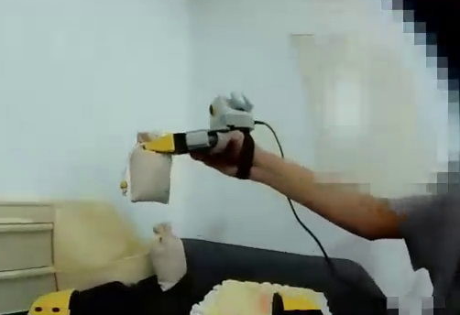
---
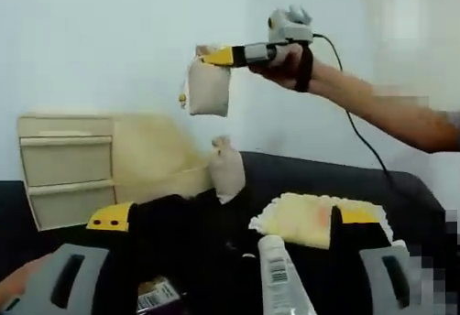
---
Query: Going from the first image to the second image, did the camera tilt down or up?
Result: Down
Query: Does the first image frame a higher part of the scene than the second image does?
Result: Yes
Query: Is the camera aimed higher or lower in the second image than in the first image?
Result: Lower
